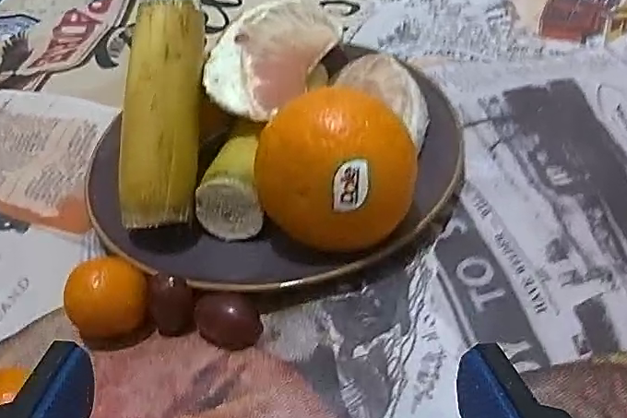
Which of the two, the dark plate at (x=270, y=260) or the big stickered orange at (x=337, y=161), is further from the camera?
The dark plate

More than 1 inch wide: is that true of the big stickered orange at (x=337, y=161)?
Yes

